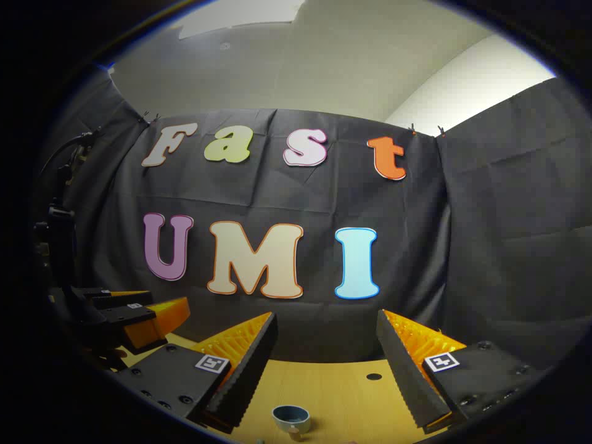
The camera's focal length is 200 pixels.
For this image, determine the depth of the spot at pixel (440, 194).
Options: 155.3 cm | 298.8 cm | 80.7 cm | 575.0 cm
80.7 cm

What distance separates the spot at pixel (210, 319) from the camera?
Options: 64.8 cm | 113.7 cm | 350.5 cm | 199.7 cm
64.8 cm

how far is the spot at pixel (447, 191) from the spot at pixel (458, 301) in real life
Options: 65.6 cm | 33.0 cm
65.6 cm

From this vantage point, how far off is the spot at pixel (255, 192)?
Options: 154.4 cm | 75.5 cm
75.5 cm

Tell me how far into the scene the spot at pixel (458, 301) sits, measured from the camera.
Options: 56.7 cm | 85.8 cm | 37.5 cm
56.7 cm

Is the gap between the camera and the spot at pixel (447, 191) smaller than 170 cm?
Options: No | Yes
Yes

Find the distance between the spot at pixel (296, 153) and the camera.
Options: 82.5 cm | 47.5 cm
82.5 cm

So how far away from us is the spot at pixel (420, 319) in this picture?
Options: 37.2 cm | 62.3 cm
62.3 cm

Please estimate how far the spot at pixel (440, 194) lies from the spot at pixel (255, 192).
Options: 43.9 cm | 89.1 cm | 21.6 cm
89.1 cm

